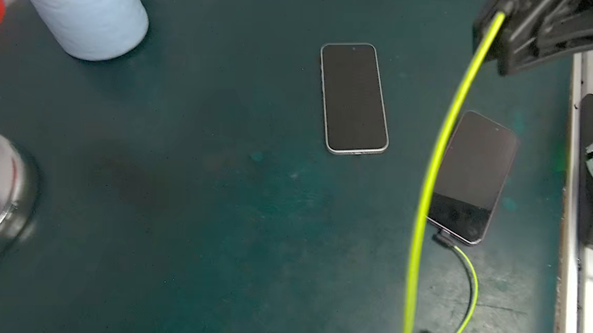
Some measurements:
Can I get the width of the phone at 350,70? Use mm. 72 millimetres
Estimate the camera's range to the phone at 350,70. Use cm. 44.5 centimetres
